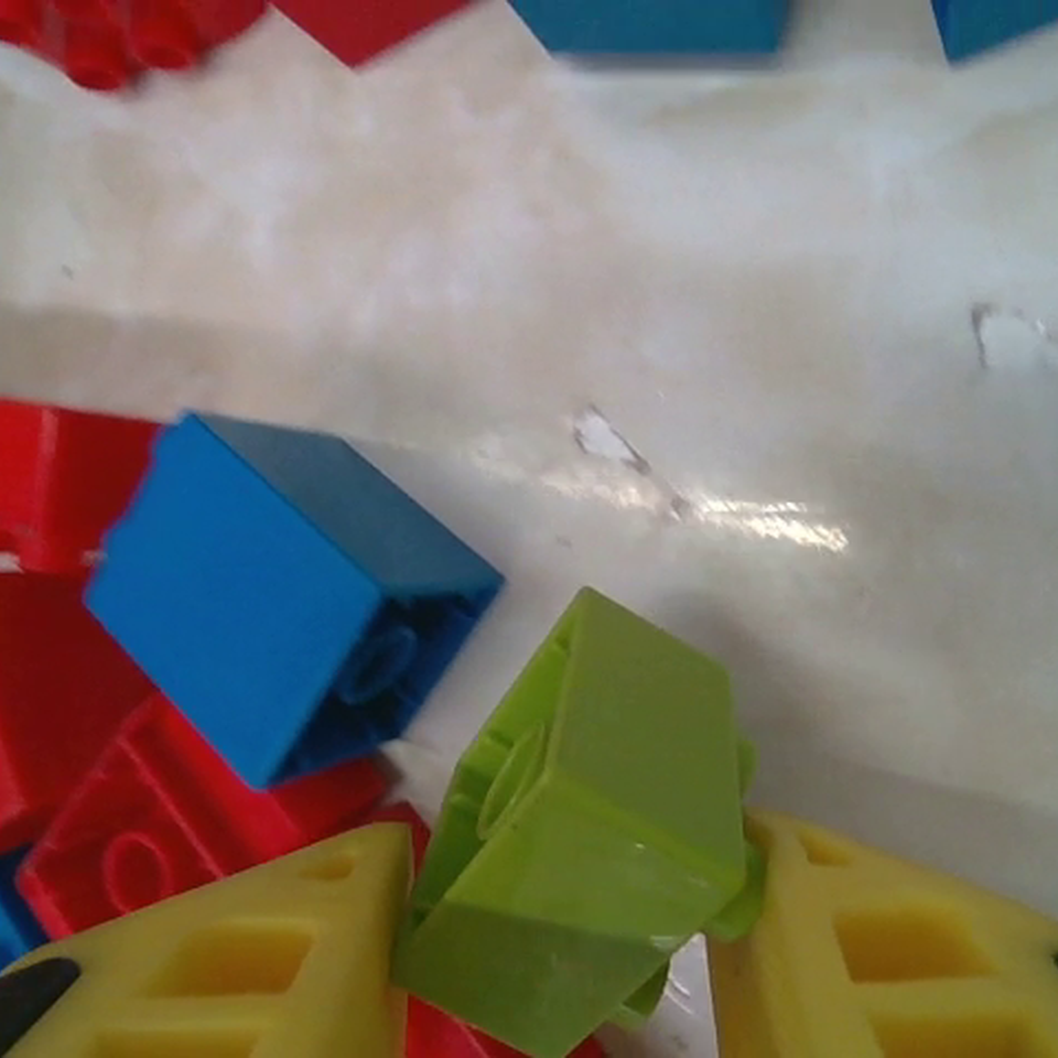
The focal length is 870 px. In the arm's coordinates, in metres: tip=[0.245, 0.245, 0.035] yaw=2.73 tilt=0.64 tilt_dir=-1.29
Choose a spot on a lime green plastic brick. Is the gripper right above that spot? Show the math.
Lime green plastic brick: at (583, 847)
Going straight down, the gripper lands at: (555, 865)
Error right in the image ~ 0.010 m
Error up in the image ~ 0.008 m
Image right, in the arm's axes = (cos(yaw), sin(yaw)) = (cos(2.73), sin(2.73)) = (-0.916, 0.400)
Image up, in the arm's axes = (-sin(yaw), cos(yaw)) = (-0.400, -0.916)
Move = error right * image right + error up * image up = 0.010 * (-0.916, 0.400) + 0.008 * (-0.400, -0.916) = (-0.012, -0.003) m
Target = tip + move = (0.245, 0.245) + (-0.012, -0.003) = (0.233, 0.242) m
Length of the move = sqrt((-0.012)**2 + (-0.003)**2) = 0.012 m
Lined up (within 0.02 m)? 0.012 < 0.02, so yes
